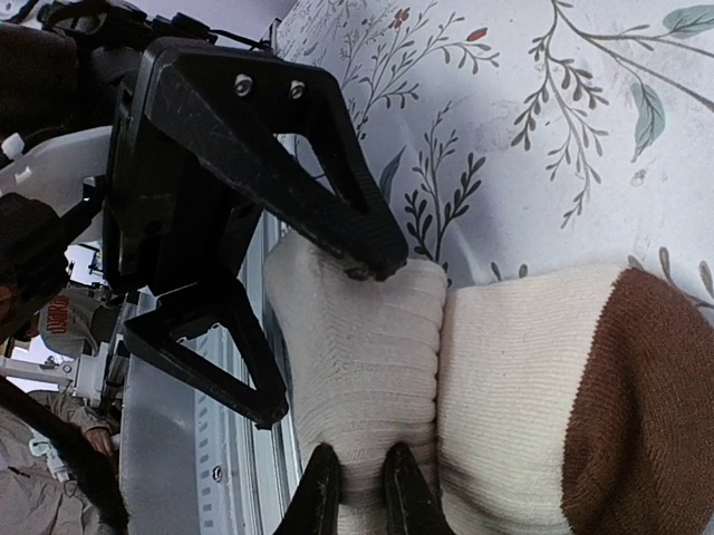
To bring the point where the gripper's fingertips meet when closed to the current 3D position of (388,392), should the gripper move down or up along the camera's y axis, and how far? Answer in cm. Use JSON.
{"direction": "up", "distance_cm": 2.2}

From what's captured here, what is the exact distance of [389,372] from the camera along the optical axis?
8.9 centimetres

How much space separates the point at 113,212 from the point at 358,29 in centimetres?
21.8

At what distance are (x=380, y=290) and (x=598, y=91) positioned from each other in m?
0.090

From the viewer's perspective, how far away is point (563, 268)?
0.089 metres

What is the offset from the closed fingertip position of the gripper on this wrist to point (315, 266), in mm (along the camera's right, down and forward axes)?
(-13, -52, 7)

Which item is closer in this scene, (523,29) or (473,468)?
(473,468)

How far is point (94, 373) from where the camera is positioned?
2.416 ft

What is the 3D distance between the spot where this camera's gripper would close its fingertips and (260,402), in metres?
0.064

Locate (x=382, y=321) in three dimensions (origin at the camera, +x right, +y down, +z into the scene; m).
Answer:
(0.006, 0.014, 0.094)

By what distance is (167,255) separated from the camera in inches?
5.81

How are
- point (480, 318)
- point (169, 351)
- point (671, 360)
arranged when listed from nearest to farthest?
point (671, 360)
point (480, 318)
point (169, 351)

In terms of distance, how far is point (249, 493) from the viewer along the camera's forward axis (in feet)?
0.544

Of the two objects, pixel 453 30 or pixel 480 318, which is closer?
pixel 480 318

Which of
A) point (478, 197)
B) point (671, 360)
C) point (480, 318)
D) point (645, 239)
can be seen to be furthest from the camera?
point (478, 197)

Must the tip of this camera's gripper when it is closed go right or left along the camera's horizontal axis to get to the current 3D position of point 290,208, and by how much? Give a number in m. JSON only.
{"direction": "left", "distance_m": 0.017}

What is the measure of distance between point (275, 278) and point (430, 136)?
8.3 centimetres

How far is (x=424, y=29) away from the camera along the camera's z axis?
0.573 ft

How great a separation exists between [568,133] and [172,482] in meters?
0.352

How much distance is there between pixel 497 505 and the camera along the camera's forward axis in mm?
68

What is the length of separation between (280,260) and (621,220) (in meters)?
0.099

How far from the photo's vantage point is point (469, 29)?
147 millimetres

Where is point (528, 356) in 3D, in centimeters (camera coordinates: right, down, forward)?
(3.8, 2.0, 7.8)

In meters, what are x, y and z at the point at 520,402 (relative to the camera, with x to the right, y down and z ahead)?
(0.035, 0.030, 0.073)

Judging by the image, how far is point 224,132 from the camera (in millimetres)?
80

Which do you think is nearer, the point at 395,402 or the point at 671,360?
the point at 671,360
